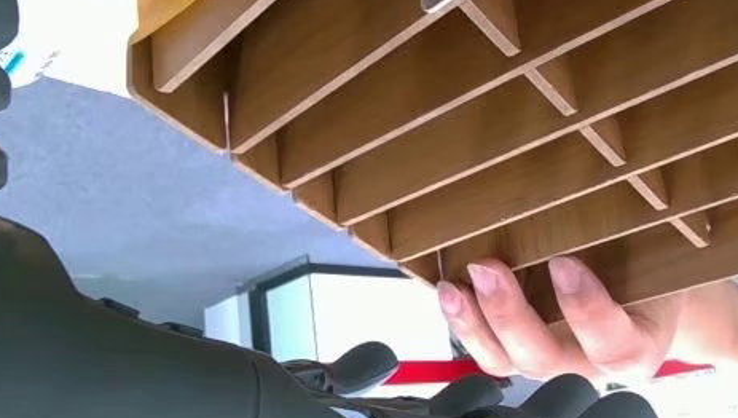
Let me know the depth of pixel column 735, row 260. No need to be exact. Reply in plain English. Answer: From the lens, pixel column 735, row 260 is about 213 millimeters away.
How far is pixel column 188, row 72 from me, looking through this camera? No need to be exact. Reply in plain English. Answer: From the viewpoint of this photo, pixel column 188, row 72 is 209 millimeters away.
Is pixel column 544, row 43 less than 100 millimeters away from where the picture was taken? Answer yes or no. Answer: No.
How far into the scene is pixel column 144, row 80, counting from the camera? No need to be exact. Reply in plain English. Answer: By my estimate, pixel column 144, row 80 is 219 millimeters from the camera.
Could you work out the distance between pixel column 544, row 43 and pixel column 735, row 260? No need to be exact. Reply in plain English. Answer: In the real scene, pixel column 544, row 43 and pixel column 735, row 260 are separated by 108 millimeters, point to point.
